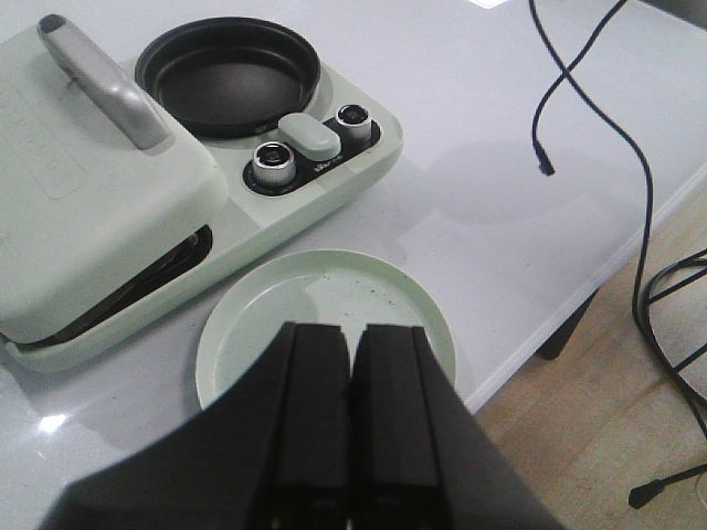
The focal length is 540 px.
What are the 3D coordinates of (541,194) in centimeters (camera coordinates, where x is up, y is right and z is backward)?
(4.4, 18.0, -52.3)

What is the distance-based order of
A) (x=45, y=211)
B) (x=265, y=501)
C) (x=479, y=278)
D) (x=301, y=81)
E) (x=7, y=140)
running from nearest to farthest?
(x=265, y=501)
(x=45, y=211)
(x=7, y=140)
(x=479, y=278)
(x=301, y=81)

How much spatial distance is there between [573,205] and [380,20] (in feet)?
1.204

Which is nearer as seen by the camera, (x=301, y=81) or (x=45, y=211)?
(x=45, y=211)

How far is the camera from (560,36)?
70.6cm

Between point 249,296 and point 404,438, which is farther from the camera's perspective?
point 249,296

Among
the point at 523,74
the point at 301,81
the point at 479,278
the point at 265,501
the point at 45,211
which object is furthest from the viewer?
the point at 523,74

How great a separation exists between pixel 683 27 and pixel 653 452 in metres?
0.913

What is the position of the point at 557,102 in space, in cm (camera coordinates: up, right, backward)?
(15.6, 22.9, -61.5)

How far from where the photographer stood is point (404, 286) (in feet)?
1.421

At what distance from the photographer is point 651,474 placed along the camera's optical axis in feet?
3.843

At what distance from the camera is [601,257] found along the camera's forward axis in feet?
1.570

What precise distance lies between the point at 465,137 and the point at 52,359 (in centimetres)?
42.3

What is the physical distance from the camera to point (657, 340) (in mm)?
1359

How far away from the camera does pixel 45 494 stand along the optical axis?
0.340m

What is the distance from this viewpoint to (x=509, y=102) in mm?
610

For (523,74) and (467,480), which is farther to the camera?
(523,74)

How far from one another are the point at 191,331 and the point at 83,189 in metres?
0.132

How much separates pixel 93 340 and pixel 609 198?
0.460 meters

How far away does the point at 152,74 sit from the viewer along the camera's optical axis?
1.673 feet

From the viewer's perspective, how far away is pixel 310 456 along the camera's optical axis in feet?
0.244

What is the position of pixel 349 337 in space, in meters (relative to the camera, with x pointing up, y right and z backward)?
(-0.074, -0.004, -0.415)

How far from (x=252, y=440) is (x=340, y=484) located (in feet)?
0.043
